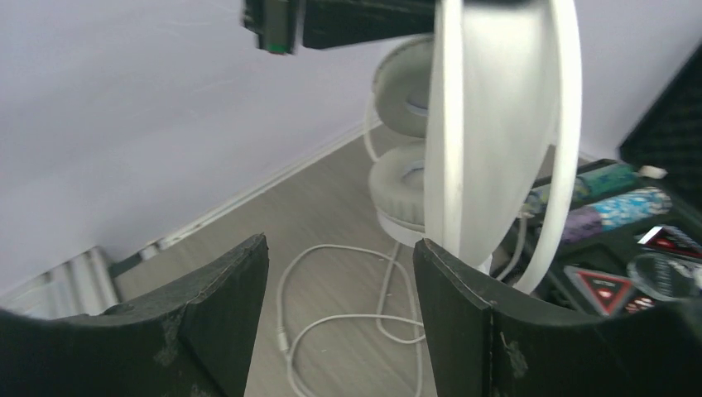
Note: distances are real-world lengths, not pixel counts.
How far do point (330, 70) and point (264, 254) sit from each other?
23.59 inches

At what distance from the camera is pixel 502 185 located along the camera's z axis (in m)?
0.144

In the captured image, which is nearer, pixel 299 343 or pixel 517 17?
pixel 517 17

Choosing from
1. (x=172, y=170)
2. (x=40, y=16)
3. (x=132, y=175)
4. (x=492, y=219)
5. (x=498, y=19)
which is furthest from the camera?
(x=172, y=170)

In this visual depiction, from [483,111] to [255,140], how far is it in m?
0.579

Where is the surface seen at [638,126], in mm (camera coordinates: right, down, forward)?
(401, -104, 485)

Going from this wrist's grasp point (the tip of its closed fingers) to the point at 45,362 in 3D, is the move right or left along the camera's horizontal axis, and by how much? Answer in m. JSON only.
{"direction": "left", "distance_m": 0.035}

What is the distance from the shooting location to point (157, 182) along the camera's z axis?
589mm

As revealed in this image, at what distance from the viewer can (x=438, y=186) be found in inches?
5.31

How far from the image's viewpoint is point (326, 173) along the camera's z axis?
25.33 inches

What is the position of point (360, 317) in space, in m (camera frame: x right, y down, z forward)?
(0.018, 0.144, 0.449)

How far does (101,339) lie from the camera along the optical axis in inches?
1.97

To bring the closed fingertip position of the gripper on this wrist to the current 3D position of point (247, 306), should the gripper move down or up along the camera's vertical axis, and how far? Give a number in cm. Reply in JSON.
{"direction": "down", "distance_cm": 1.8}

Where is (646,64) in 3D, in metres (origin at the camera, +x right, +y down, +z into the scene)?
(0.416, -0.193, 0.492)

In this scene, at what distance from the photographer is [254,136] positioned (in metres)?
0.658

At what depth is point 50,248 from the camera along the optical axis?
540 millimetres

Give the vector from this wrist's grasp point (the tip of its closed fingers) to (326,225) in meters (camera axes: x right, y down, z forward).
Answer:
(-0.028, 0.017, 0.410)

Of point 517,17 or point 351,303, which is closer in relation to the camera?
point 517,17

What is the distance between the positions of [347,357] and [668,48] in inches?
22.55

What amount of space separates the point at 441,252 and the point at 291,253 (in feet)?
1.399

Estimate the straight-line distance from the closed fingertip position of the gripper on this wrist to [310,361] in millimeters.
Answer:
320

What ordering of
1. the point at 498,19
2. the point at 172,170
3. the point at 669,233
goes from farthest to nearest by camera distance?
the point at 172,170 > the point at 669,233 > the point at 498,19

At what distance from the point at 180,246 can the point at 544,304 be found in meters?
0.576

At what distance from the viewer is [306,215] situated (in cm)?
57.9

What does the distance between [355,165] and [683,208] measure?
461 millimetres

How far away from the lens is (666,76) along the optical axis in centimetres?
48.2

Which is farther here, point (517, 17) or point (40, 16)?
point (40, 16)
